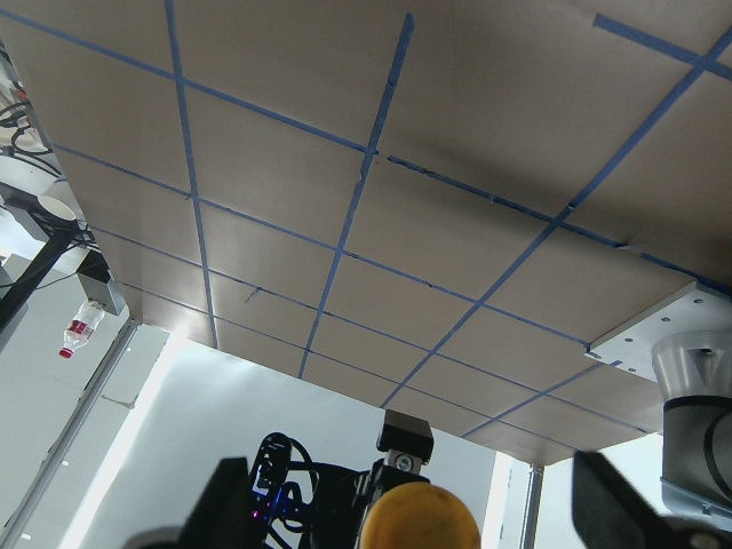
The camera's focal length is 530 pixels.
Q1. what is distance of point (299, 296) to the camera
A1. 101.8 cm.

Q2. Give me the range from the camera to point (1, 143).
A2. 96.0 cm.

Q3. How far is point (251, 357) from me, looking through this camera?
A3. 141.3 cm.

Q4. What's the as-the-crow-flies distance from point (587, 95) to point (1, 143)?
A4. 99.0 cm.

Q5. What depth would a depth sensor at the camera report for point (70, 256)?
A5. 128.0 cm.

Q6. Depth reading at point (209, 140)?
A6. 69.6 cm.

